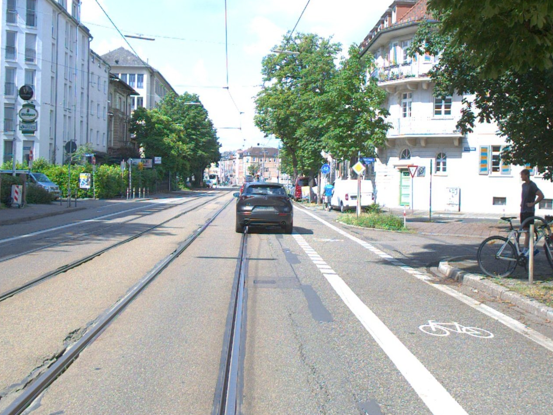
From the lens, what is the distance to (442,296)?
10470mm

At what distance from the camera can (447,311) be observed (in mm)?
9073

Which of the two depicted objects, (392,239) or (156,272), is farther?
(392,239)

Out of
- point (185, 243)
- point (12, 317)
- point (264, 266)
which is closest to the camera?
point (12, 317)

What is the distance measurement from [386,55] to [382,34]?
2.56 meters

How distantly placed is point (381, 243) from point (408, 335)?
12228mm

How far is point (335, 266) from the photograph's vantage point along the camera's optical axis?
44.7ft

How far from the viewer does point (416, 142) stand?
44.2m

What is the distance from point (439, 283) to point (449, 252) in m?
5.90

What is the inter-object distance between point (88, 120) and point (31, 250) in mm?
59835

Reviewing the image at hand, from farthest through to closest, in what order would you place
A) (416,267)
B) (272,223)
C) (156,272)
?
(272,223), (416,267), (156,272)

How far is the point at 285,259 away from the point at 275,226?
7.44 metres

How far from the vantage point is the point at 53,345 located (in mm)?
6550

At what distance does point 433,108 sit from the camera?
143 feet

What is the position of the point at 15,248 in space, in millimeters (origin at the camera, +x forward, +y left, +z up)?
(15739, 5853, -874)

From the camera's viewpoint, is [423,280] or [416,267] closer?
[423,280]

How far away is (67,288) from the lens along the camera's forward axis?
995 cm

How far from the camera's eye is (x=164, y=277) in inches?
453

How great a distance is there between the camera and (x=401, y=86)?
4537cm

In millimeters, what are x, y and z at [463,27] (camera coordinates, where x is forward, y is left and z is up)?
(13393, -3570, 3275)

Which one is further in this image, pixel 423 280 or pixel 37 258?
pixel 37 258

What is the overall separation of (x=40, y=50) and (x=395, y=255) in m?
46.4

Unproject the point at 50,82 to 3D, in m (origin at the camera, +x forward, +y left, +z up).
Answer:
(58.17, 18.90, 9.94)
